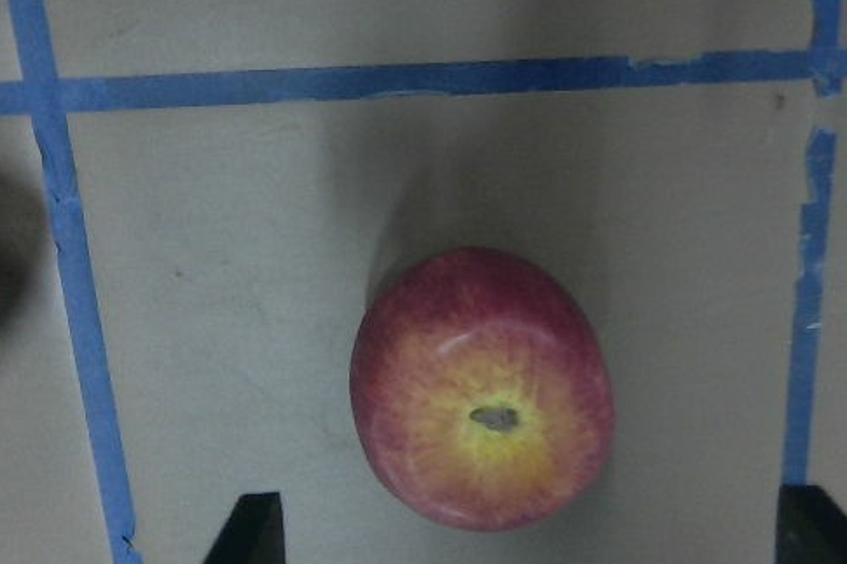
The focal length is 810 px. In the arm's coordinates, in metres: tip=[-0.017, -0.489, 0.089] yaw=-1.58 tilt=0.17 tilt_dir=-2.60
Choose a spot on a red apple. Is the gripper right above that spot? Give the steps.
Red apple: pixel (482, 386)
Where the gripper would land: (492, 385)
Error right in the picture ≈ -0.002 m
Error up in the picture ≈ 0.000 m
Picture right, in the arm's axes = (cos(yaw), sin(yaw)) = (cos(-1.58), sin(-1.58)) = (-0.009, -1.000)
Picture up, in the arm's axes = (-sin(yaw), cos(yaw)) = (1.000, -0.009)
Move = error right * picture right + error up * picture up = -0.002 * (-0.009, -1.000) + 0.000 * (1.000, -0.009) = (0.000, 0.002) m
Target = tip + move = (-0.017, -0.489) + (0.000, 0.002) = (-0.017, -0.487) m
Distance to move = sqrt(0.000^2 + 0.002^2) = 0.002 m
Lined up (within 0.02 m)? 0.002 < 0.02, so yes
